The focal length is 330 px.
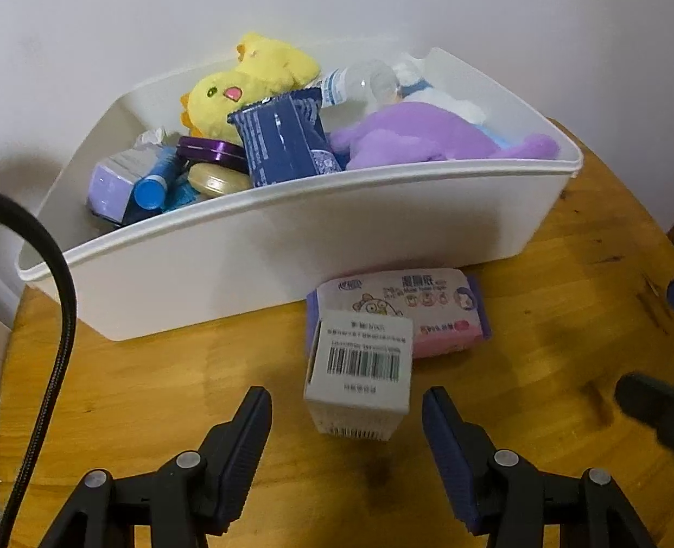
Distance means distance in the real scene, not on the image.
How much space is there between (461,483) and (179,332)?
165 mm

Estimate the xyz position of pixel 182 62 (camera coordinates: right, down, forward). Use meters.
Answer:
(-0.134, -0.188, 0.225)

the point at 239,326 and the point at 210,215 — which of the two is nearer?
the point at 210,215

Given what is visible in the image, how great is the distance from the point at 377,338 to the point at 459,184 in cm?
7.2

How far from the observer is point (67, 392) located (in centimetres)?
15.6

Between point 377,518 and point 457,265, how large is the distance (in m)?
0.145

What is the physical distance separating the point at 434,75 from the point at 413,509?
30.4cm

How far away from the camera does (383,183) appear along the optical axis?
120mm

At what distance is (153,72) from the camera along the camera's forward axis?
0.223 m

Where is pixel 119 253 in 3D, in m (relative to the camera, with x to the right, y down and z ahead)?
(-0.086, -0.010, 0.111)

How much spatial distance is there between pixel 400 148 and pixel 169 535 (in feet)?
0.521

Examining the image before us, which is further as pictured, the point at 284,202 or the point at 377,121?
the point at 377,121

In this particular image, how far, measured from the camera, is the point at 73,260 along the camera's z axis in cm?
10.4

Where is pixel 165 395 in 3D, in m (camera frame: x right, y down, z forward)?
(-0.092, 0.062, 0.152)

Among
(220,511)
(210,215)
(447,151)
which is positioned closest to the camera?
(220,511)

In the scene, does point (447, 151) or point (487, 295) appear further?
point (487, 295)

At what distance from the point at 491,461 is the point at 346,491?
0.086 m

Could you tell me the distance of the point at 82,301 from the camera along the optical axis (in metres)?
0.129

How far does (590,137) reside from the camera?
34.9 cm

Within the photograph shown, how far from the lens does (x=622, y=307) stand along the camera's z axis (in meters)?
0.179

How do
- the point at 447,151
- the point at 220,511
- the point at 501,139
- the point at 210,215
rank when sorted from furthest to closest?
the point at 501,139 → the point at 447,151 → the point at 210,215 → the point at 220,511

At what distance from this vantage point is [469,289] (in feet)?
0.536

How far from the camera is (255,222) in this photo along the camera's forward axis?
122 millimetres
